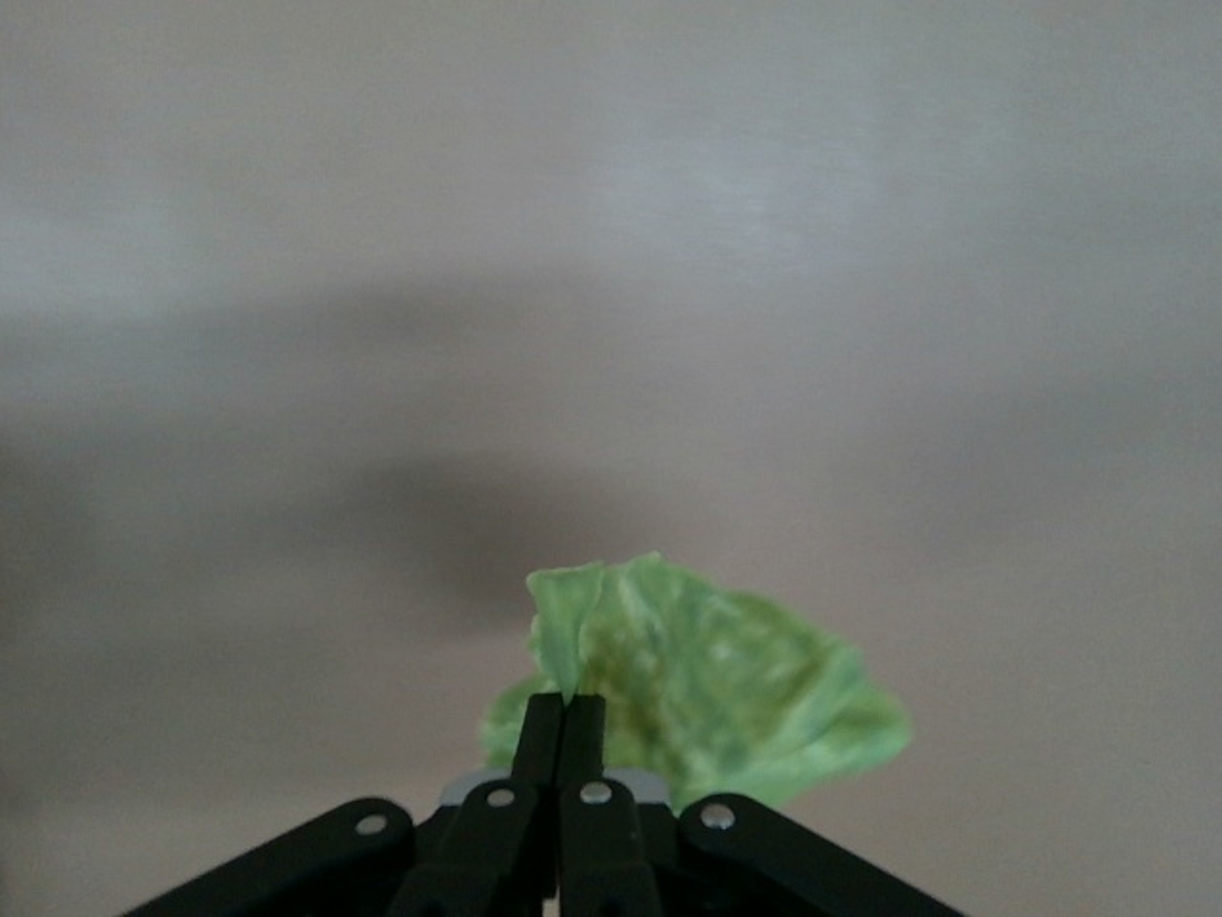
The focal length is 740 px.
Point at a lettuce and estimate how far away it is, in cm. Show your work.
Position in the image: (732, 698)
Edge pixels: (531, 649), (909, 736)
Size in the image = √((909 − 531)² + (736 − 649)²) = 388 px
Actual size ≈ 9.0 cm
Depth = focal length × actual size ÷ size in the image = 740 × 9.0 ÷ 388 = 17.2 cm
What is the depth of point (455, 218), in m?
0.368
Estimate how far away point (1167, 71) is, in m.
0.363
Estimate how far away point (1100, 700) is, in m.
0.459
